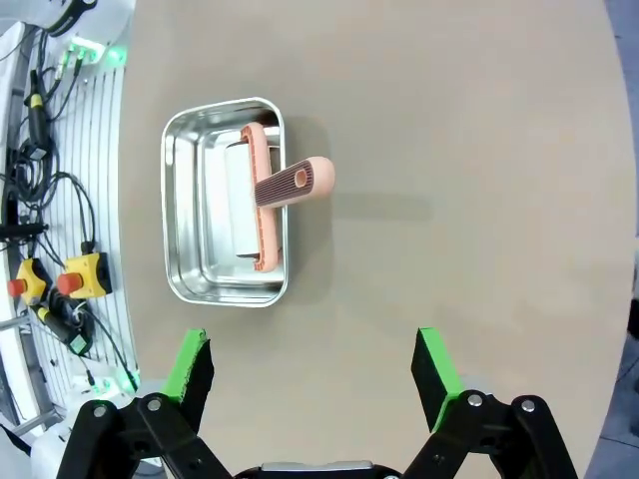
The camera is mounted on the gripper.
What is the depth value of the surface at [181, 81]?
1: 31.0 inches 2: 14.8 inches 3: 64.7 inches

2: 14.8 inches

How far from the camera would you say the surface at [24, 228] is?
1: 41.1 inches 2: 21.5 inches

2: 21.5 inches

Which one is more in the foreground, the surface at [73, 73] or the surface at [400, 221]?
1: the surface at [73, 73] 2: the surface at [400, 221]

2: the surface at [400, 221]

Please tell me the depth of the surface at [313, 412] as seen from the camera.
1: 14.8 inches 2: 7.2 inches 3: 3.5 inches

1: 14.8 inches

